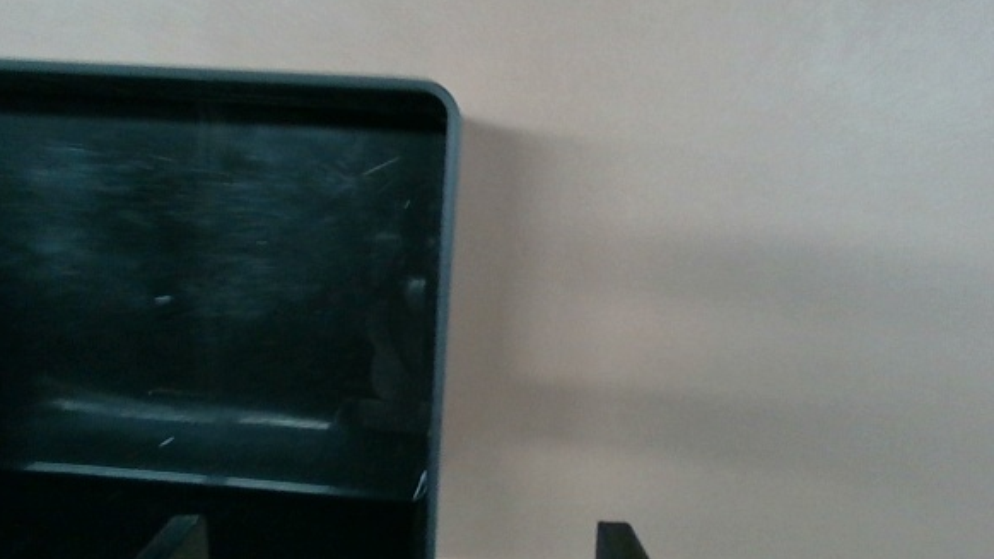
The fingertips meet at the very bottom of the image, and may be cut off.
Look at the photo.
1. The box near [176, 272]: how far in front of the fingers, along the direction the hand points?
19.8 centimeters
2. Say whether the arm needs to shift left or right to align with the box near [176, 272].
left
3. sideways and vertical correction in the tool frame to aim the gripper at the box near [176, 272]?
left: 13.5 centimeters, up: 5.0 centimeters
